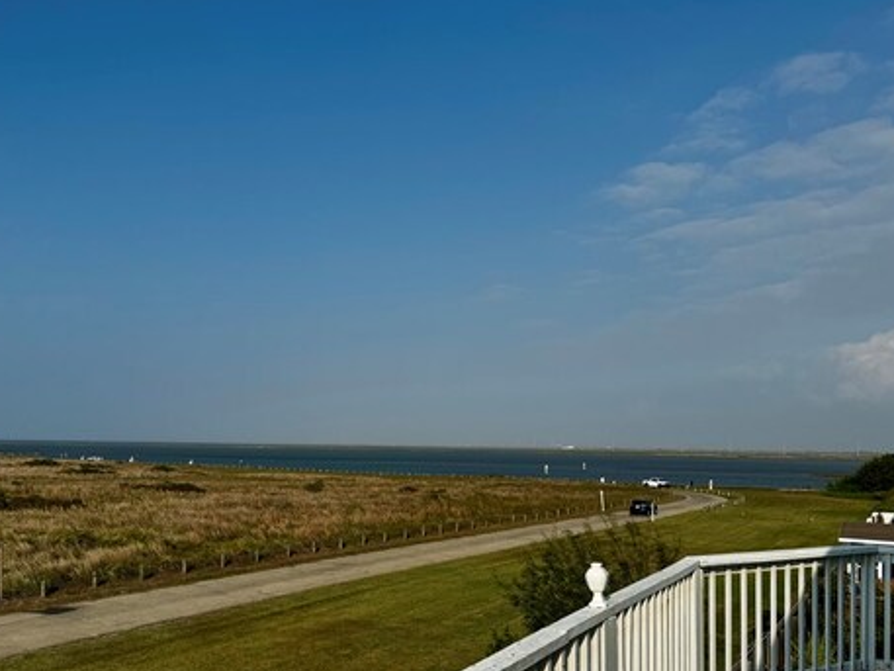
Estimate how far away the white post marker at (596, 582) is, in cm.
315.1
